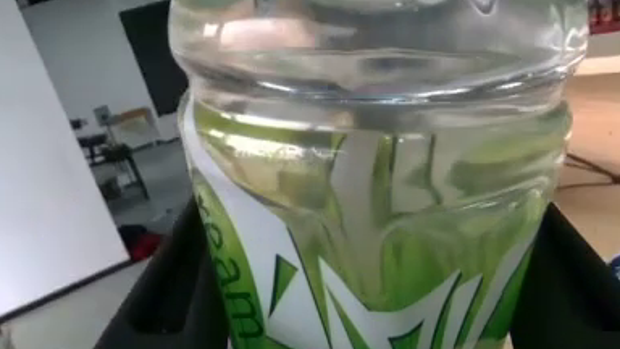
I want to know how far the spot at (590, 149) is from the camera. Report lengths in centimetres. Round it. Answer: 76 centimetres
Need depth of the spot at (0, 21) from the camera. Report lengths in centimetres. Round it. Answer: 330 centimetres
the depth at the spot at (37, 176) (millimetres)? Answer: 3445 millimetres
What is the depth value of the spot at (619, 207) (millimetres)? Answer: 604 millimetres
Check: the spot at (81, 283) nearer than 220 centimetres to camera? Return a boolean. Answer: false
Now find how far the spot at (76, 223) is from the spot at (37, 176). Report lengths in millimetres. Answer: 387 millimetres
